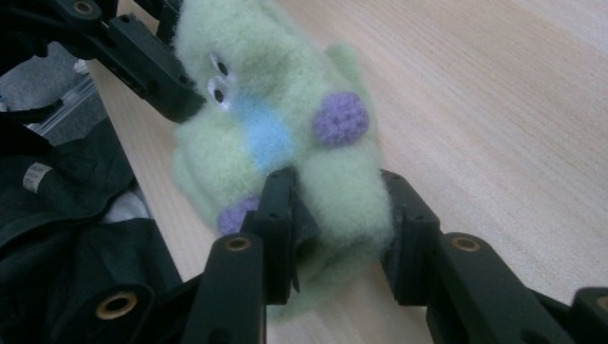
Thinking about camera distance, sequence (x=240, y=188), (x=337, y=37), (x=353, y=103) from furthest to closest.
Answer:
(x=337, y=37), (x=240, y=188), (x=353, y=103)

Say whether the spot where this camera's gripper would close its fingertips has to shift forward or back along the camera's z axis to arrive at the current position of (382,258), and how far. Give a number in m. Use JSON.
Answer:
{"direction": "back", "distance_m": 0.030}

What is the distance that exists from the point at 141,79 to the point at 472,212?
0.129 meters

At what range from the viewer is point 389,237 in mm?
77

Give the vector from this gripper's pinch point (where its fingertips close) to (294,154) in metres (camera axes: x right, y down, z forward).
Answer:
(-0.012, -0.013, -0.001)

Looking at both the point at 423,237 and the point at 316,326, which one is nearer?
the point at 423,237

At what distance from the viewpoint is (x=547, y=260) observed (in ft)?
0.335

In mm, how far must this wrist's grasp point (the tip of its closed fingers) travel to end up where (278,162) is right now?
20

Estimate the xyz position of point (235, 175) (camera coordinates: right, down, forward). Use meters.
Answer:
(-0.025, 0.001, 0.115)

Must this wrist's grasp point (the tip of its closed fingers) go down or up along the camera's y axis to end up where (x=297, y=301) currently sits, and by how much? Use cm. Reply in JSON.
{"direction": "down", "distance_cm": 4.1}

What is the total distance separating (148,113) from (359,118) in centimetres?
13.7

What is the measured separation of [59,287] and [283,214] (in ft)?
0.835

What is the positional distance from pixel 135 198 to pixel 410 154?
253 millimetres

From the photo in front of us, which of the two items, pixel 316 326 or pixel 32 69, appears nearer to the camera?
pixel 316 326

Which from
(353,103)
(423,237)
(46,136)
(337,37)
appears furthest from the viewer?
(46,136)

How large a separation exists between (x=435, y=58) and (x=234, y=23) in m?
0.089

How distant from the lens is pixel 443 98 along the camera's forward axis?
0.131 m

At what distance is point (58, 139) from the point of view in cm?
114.6

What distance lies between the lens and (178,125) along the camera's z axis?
12.5 cm

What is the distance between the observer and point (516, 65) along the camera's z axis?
0.127 m

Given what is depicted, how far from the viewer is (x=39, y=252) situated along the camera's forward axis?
22.3 centimetres

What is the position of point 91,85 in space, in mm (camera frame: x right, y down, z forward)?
(-821, -335, 1196)

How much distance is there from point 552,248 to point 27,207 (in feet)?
1.174

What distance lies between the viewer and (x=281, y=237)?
7.0cm

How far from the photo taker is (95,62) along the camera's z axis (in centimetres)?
20.7

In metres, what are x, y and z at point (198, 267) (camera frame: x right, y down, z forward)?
(-0.046, 0.042, 0.137)

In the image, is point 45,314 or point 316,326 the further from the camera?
point 45,314
